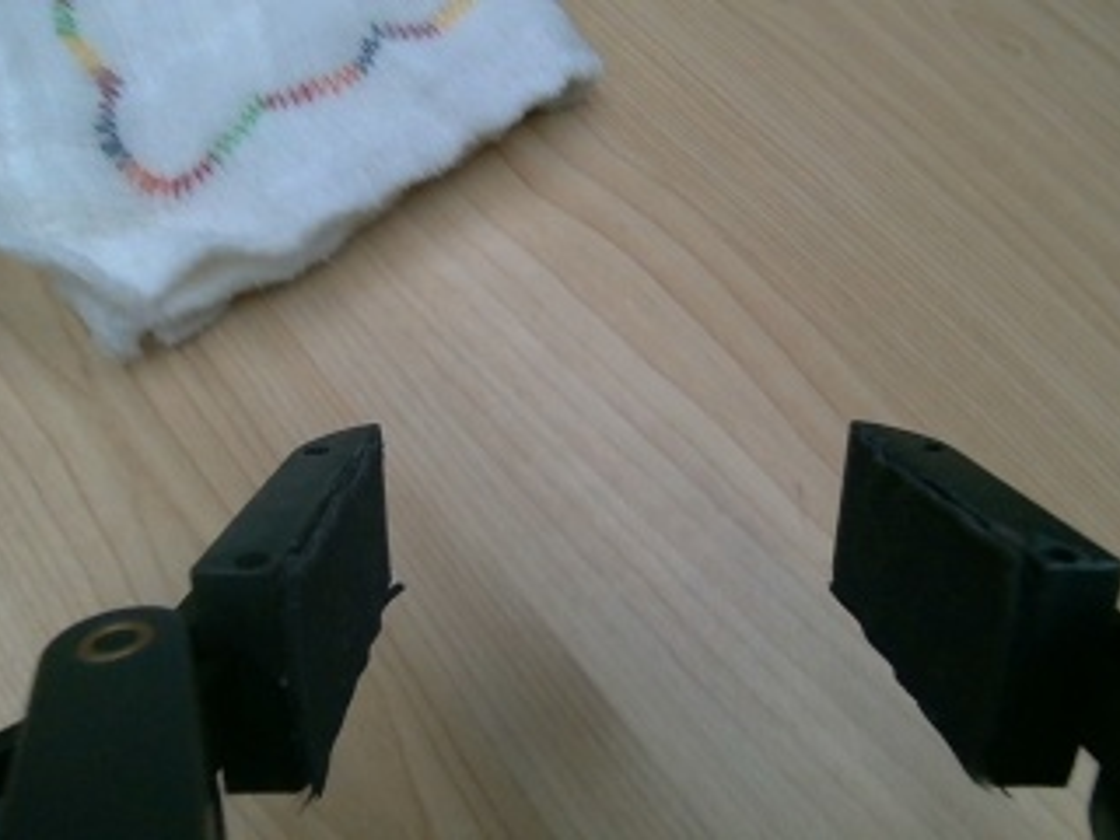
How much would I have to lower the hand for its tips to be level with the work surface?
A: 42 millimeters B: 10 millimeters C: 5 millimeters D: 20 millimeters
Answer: A: 42 millimeters
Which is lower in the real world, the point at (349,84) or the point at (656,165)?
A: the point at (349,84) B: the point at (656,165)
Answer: B: the point at (656,165)
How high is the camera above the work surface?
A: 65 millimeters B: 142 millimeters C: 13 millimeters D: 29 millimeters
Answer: B: 142 millimeters
